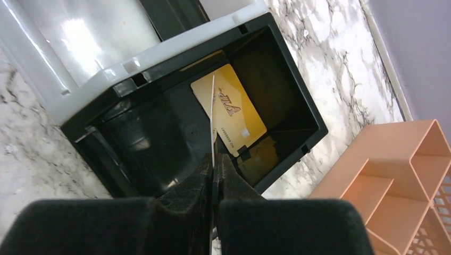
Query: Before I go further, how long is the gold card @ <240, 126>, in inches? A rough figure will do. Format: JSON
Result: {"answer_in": 4}
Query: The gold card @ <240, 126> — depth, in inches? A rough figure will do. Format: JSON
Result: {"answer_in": 10}
